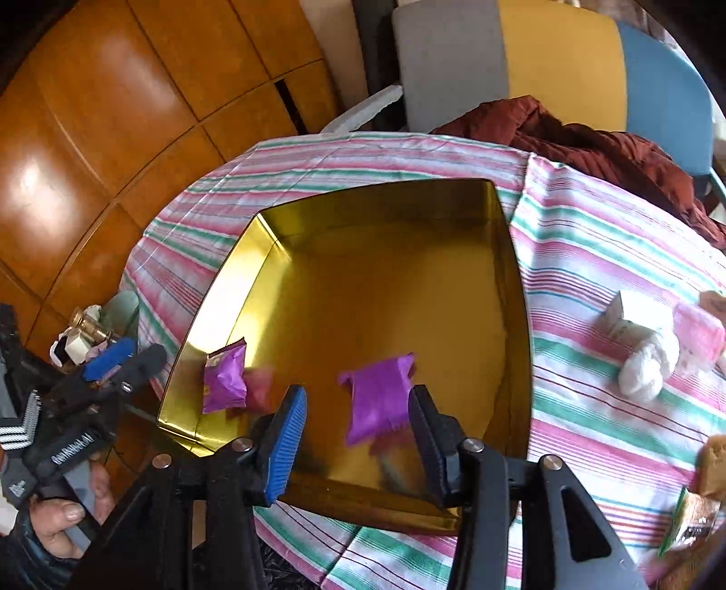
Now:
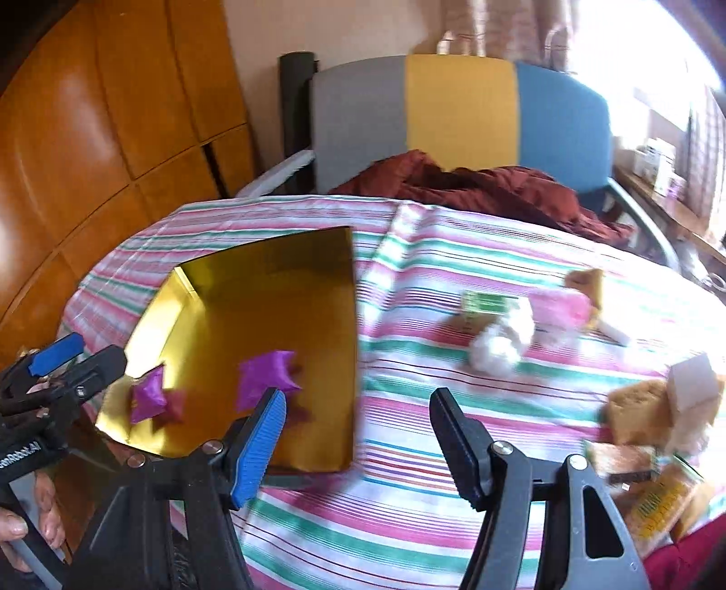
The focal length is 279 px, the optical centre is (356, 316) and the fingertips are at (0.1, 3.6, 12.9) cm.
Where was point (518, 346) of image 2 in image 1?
[665, 373]
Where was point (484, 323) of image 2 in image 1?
[638, 337]
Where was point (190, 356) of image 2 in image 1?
[274, 323]
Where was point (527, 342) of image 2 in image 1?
[672, 370]
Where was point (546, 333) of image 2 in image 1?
[681, 356]
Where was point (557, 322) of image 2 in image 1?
[698, 351]
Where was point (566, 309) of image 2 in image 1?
[707, 340]
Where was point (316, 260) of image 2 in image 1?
[434, 214]
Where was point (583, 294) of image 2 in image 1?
[723, 326]
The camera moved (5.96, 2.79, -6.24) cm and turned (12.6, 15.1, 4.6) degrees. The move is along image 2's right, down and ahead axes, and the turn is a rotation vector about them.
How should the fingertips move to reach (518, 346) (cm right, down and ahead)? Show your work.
Match in image 1: (665, 373)
Lens distortion: too large to triangulate
Estimated depth: about 21.5 cm
Right of the camera: about 14.2 cm
Down from the camera: about 2.6 cm
From the fingertips = (right, down, depth) - fingertips = (14.2, 2.6, 21.5) - (0.1, 3.6, 12.9) = (14.1, -1.0, 8.6) cm
Is that point where the fingertips would close? no
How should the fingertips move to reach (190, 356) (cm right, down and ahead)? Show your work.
Match in image 1: (274, 323)
Lens distortion: too large to triangulate
Estimated depth: about 29.5 cm
Right of the camera: about -20.2 cm
Down from the camera: about 4.9 cm
From the fingertips = (right, down, depth) - fingertips = (-20.2, 4.9, 29.5) - (0.1, 3.6, 12.9) = (-20.3, 1.3, 16.6) cm
Is that point where the fingertips would close? no
